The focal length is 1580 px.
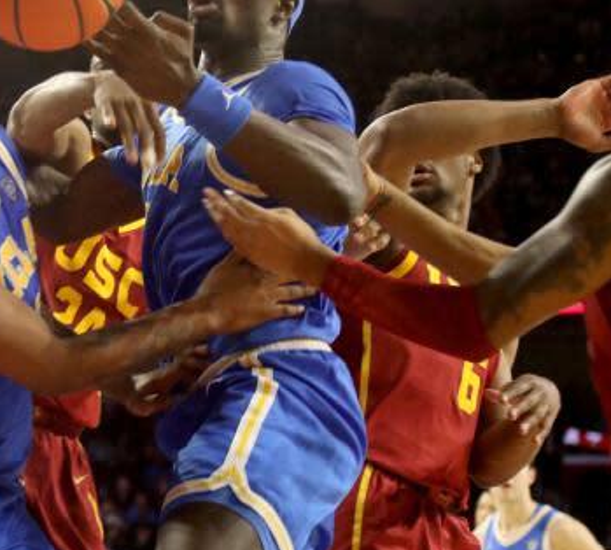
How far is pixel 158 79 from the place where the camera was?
131 inches

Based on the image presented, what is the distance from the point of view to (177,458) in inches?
135

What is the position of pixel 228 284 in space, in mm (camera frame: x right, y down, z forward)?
(-167, 21, 3439)

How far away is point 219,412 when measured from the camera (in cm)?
340

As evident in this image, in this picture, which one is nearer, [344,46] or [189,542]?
[189,542]

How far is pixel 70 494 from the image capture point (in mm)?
4470

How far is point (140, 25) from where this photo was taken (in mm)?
3349

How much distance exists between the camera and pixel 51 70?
19256mm

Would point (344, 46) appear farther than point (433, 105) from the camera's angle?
Yes

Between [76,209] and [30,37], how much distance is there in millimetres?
837

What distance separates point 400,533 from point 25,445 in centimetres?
116

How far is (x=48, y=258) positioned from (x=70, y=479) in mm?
716

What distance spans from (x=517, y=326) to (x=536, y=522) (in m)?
4.73

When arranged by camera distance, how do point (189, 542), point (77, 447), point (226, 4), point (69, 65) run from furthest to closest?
point (69, 65), point (77, 447), point (226, 4), point (189, 542)

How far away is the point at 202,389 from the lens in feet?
11.6

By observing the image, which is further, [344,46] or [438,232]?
[344,46]

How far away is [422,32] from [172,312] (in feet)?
56.7

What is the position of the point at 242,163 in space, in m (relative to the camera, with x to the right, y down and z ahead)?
(-0.13, -0.24, 3.38)

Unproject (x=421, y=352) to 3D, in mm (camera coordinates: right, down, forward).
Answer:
(329, 222, 4514)

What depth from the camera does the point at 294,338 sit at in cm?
354

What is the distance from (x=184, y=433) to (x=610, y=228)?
1086 millimetres

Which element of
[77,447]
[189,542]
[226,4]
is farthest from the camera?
[77,447]

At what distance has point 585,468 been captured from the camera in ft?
65.7
